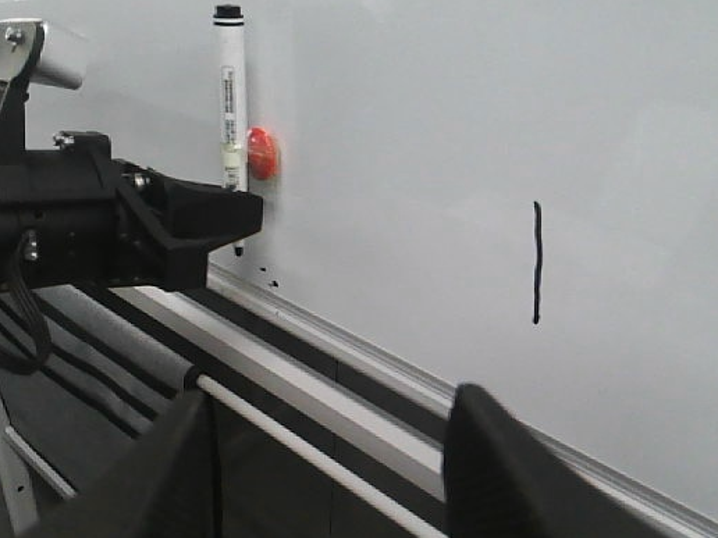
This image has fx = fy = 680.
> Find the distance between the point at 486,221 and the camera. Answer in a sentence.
The point at 486,221 is at a depth of 302 millimetres.
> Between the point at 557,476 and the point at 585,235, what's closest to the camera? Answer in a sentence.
Looking at the point at 557,476 and the point at 585,235, what sits nearer the lens is the point at 557,476.
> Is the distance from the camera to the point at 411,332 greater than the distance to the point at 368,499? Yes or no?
No
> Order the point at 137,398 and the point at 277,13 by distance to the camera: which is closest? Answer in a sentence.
Of the point at 137,398 and the point at 277,13, the camera is closer to the point at 277,13.
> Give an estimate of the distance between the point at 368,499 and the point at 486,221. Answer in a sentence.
The actual distance between the point at 368,499 and the point at 486,221 is close to 215 millimetres.
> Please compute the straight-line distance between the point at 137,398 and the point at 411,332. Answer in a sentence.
Between the point at 137,398 and the point at 411,332, the distance is 336 millimetres.
